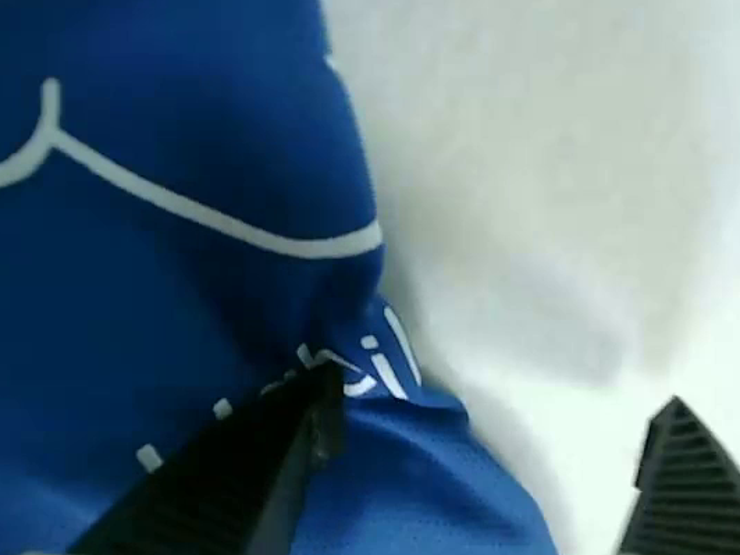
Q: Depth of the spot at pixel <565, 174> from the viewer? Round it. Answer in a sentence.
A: In camera coordinates, the spot at pixel <565, 174> has a depth of 0.12 m.
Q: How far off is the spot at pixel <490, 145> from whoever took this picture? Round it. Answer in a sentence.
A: The distance from the camera to the spot at pixel <490, 145> is 0.11 m.
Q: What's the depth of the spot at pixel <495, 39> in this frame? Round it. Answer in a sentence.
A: Judging by eye, the spot at pixel <495, 39> is 0.11 m from the camera.
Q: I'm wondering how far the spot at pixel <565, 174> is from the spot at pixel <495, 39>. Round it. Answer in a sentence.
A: The 3D distance between the spot at pixel <495, 39> and the spot at pixel <565, 174> comes to 0.03 m.
